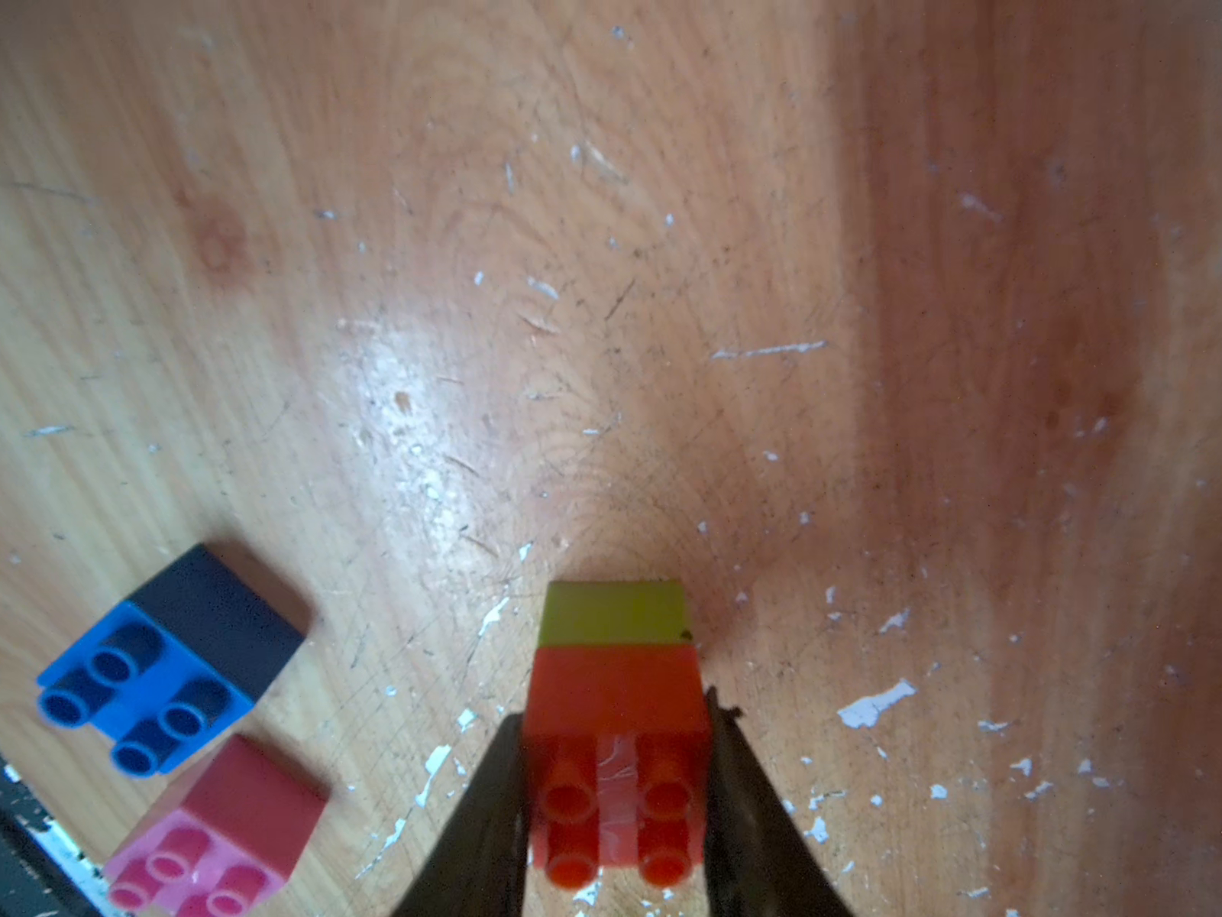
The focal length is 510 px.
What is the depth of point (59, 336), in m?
0.100
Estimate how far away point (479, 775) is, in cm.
7.8
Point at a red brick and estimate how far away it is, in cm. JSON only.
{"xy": [615, 697], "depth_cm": 8.7}
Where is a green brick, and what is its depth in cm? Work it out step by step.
Location: (612, 613)
Opposite edges: (542, 615), (687, 612)
Span in pixels = √((687 - 542)² + (615 - 612)²) = 145 px
True span ≈ 3.0 cm
Distance = focal length · true span / span in pixels = 510 · 3.0 / 145 = 10.6 cm
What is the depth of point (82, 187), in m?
0.091
